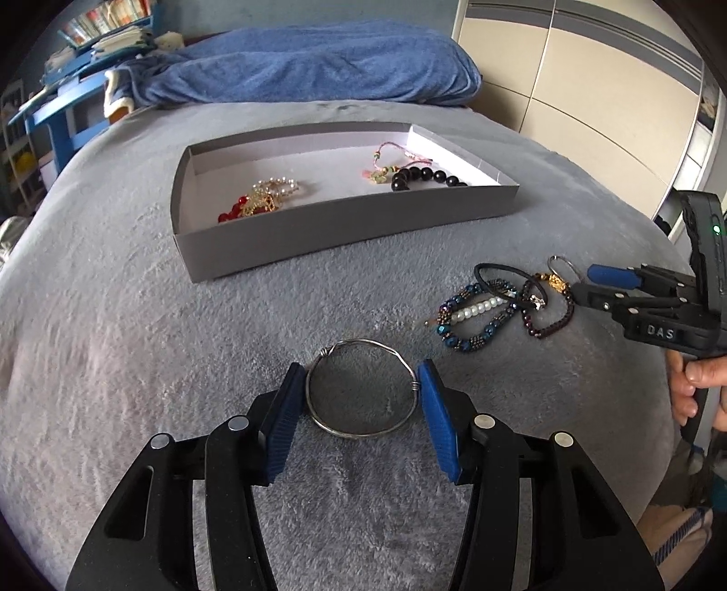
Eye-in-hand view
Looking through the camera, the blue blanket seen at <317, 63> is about 66.5 cm away.
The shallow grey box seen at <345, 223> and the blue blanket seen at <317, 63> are 89.8 cm apart.
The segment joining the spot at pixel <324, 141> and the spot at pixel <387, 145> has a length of 9.1 cm.
